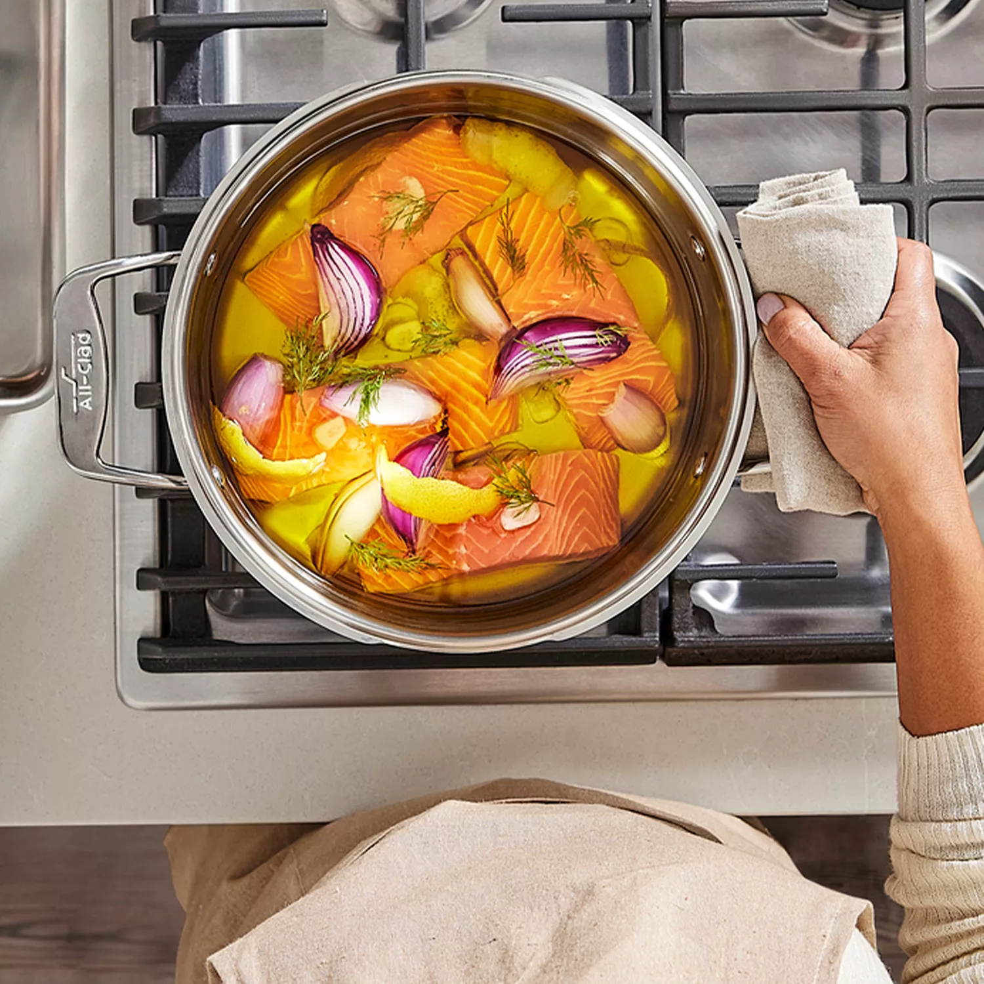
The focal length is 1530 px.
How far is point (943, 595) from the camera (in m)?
0.703
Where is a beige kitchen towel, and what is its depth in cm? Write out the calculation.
Pixel: (836, 293)
Edges: (800, 509), (824, 172)
Span in pixels = √((824 − 800)² + (509 − 172)²) = 338 px
Physical span ≈ 15.4 cm
Depth = focal length × physical span / span in pixels = 1530 × 15.4 / 338 = 69.7 cm
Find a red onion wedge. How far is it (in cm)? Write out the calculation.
Pixel: (554, 351)
Edges: (495, 372), (622, 330)
Span in pixels = √((622 − 495)² + (372 − 330)²) = 134 px
Physical span ≈ 6.5 cm
Depth = focal length × physical span / span in pixels = 1530 × 6.5 / 134 = 74.2 cm
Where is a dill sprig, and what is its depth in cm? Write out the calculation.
Pixel: (386, 558)
Edges: (348, 550), (439, 566)
Span in pixels = √((439 − 348)² + (566 − 550)²) = 92 px
Physical span ≈ 4.5 cm
Depth = focal length × physical span / span in pixels = 1530 × 4.5 / 92 = 74.8 cm
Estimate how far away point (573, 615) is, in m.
0.722
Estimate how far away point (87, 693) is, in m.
0.828
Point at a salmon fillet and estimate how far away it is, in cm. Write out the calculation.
Pixel: (537, 541)
Edges: (370, 590), (616, 486)
Span in pixels = √((616 − 370)² + (590 − 486)²) = 267 px
Physical span ≈ 13.1 cm
Depth = focal length × physical span / span in pixels = 1530 × 13.1 / 267 = 75.1 cm
